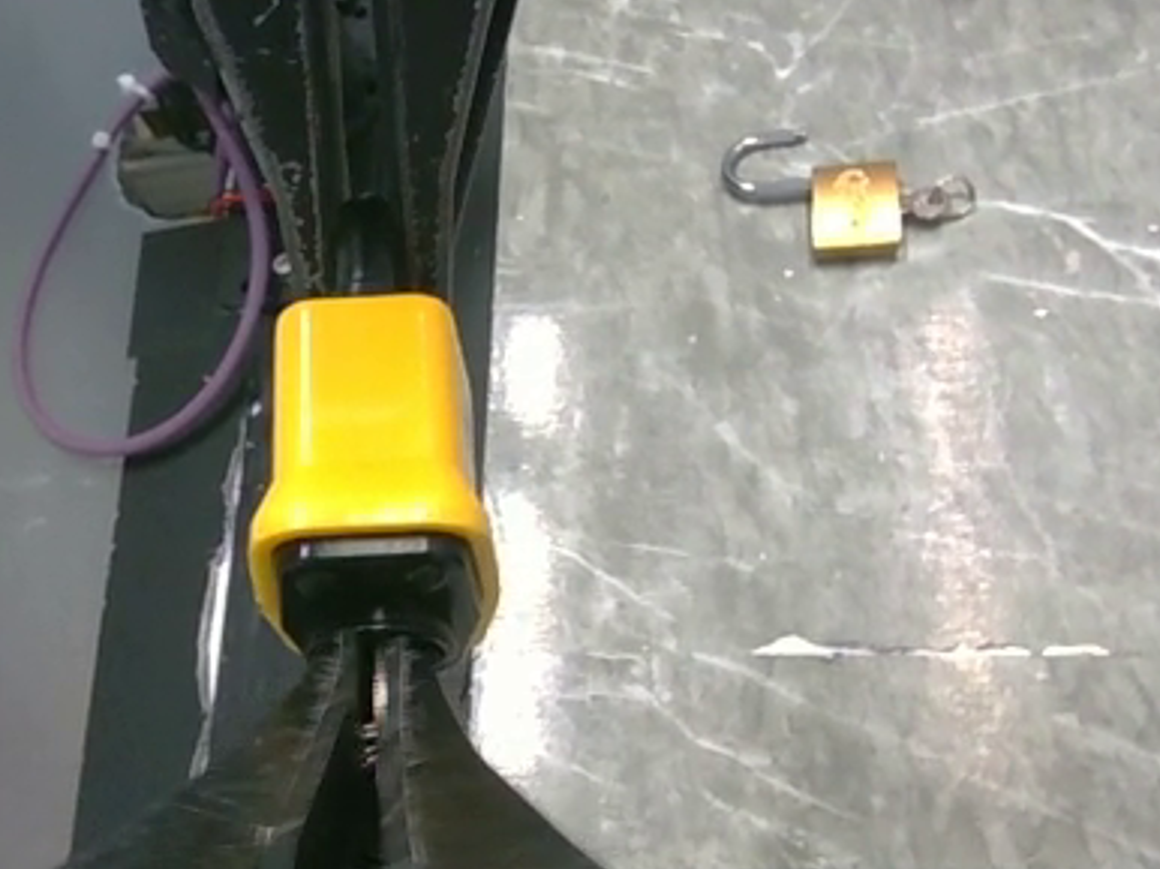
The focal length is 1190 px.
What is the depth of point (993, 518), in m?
0.41
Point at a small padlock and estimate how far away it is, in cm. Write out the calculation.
Pixel: (860, 205)
Endpoints: (826, 261), (854, 163)
Size in the image = √((854 - 826)² + (261 - 163)²) = 102 px
Physical size ≈ 4.0 cm
Depth = focal length · physical size / size in the image = 1190 · 4.0 / 102 = 46.7 cm
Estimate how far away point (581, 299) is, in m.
0.48
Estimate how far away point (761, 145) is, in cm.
47.6
